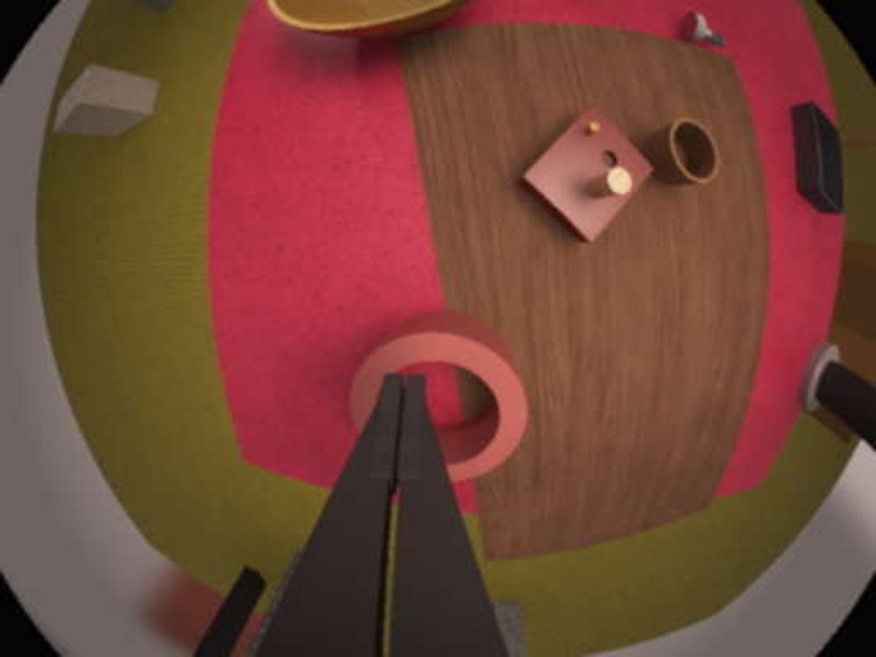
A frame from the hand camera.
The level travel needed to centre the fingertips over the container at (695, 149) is 204 millimetres.
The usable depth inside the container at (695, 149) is 33 millimetres.
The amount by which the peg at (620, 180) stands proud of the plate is 34 millimetres.
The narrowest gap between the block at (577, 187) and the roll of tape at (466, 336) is 83 millimetres.
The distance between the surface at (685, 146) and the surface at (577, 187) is 107 millimetres.
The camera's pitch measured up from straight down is 18 degrees.
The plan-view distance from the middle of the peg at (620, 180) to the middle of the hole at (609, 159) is 22 millimetres.
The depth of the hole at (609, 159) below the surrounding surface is 7 millimetres.
